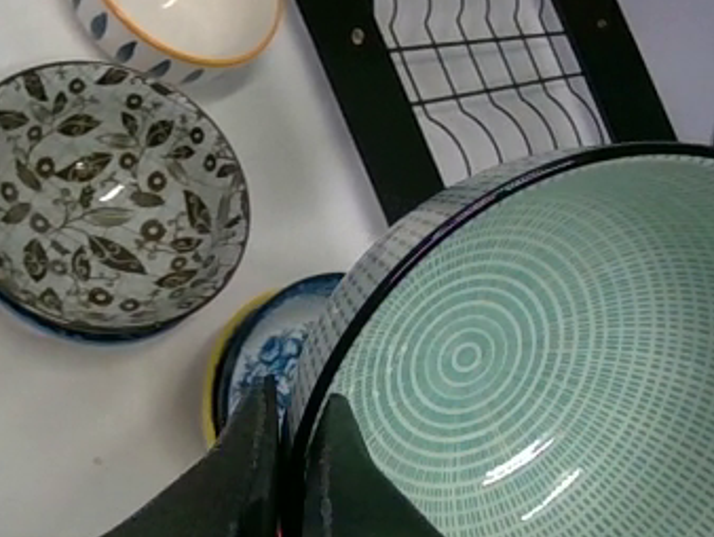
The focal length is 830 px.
(1) Figure out whether the point at (334, 459) or the point at (214, 149) is nearer the camera.
Solution: point at (334, 459)
(2) The point at (677, 108) and the point at (499, 89): which of them is farther from the lens?
Solution: point at (677, 108)
(3) Judging from the image, how far is the point at (596, 360) from the point at (334, 459), in mm? Number only.
Solution: 90
(4) Between the point at (499, 89) and the point at (677, 108), how far is it, in mm? Number only.
Solution: 253
(5) What's the camera depth reading for the point at (596, 360), in mm? Number only.
Solution: 177
(6) What depth would a depth sensor at the camera report for the point at (106, 5), in mm? Number only.
Solution: 381
(7) How far does the camera sit from the point at (491, 98), in mm? Number only.
Solution: 588
(8) Report the point-to-point distance between the point at (491, 98) and the point at (106, 5). [mm] Number only.
Solution: 293
